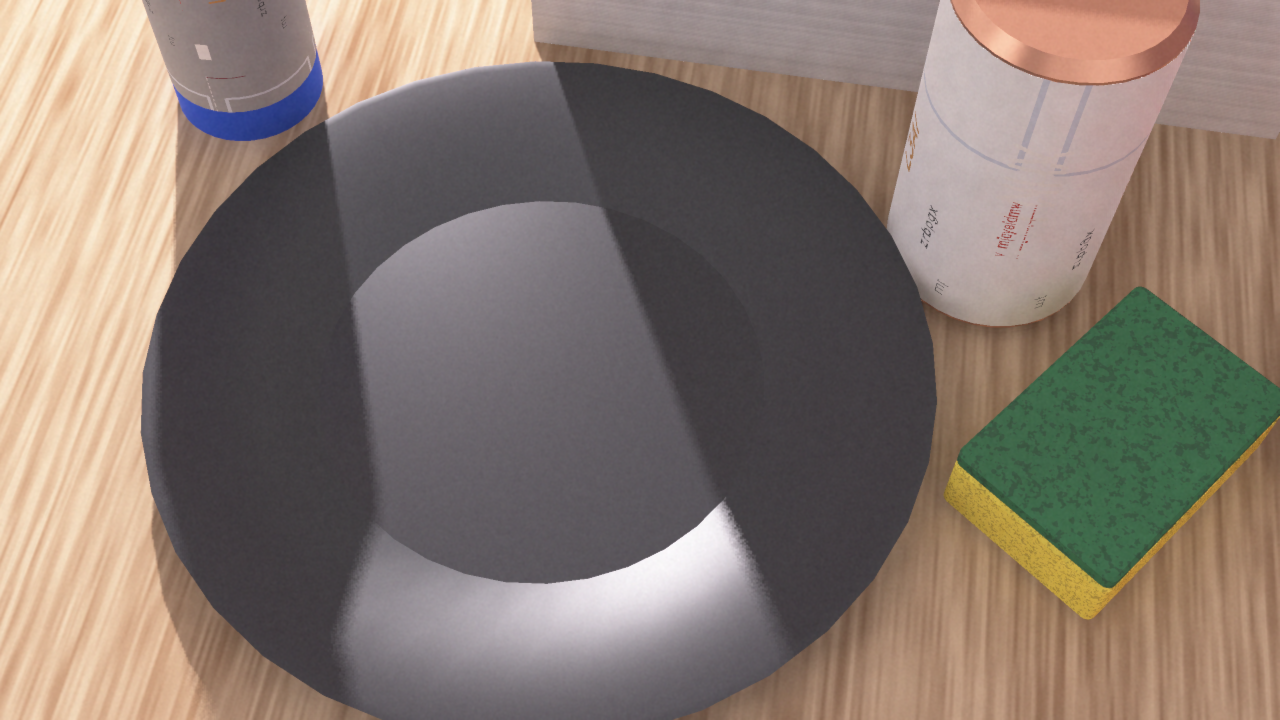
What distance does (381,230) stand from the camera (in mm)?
508

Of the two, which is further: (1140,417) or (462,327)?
(462,327)

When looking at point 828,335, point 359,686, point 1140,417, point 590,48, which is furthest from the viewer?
point 590,48

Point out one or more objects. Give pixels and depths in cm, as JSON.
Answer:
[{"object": "sponge", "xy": [1112, 450], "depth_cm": 44.2}, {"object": "plate", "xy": [538, 399], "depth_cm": 47.8}]

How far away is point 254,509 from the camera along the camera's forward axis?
0.450 m

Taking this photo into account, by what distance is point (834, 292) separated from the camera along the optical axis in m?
0.491

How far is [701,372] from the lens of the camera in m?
0.484

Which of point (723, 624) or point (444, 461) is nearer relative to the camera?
point (723, 624)

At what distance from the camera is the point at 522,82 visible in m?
0.530

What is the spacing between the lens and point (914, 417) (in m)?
0.463

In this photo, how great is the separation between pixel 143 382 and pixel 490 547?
115mm

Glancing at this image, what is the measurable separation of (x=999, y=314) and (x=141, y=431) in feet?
0.856

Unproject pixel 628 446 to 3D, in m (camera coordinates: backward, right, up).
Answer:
(-0.470, -0.003, -0.026)

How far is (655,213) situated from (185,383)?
0.158m

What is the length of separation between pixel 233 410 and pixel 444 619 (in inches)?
3.68

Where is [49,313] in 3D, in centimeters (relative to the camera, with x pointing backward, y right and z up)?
(-49.8, -18.7, 1.5)

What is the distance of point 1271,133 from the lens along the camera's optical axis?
1.765ft

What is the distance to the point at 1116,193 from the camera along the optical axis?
1.477 ft
